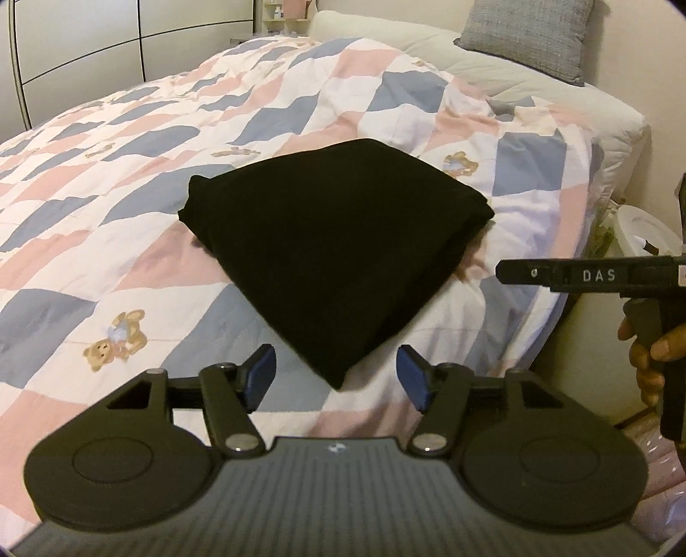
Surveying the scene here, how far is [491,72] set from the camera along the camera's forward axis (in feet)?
2.280

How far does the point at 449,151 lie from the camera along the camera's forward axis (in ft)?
1.395

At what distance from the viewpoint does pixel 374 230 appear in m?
0.291

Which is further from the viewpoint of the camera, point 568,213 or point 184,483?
point 568,213

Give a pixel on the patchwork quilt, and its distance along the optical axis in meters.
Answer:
(129, 180), 0.425 meters

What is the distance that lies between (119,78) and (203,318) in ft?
6.965

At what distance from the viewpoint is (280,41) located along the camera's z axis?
2.941 feet

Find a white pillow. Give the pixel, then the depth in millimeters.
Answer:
[428, 43], 818 millimeters

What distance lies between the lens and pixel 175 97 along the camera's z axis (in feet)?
2.467

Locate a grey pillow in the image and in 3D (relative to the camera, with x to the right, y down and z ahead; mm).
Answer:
(527, 34), at (515, -651, 564)

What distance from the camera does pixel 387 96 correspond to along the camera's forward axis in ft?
1.652

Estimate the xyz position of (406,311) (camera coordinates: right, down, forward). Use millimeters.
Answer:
(58, 31, 265)

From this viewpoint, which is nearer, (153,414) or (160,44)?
(153,414)

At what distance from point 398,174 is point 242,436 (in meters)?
0.331

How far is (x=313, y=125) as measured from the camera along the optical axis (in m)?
0.524

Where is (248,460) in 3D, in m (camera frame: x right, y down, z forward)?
(-0.018, 0.037, 0.054)

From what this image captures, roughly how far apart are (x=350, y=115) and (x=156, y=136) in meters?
0.401

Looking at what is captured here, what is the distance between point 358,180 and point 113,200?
0.342 metres

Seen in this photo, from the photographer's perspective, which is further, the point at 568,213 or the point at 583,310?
the point at 583,310

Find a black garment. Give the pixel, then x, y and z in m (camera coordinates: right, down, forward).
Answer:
[330,253], at (-0.006, -0.018, 0.273)

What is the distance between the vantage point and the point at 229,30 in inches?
63.85
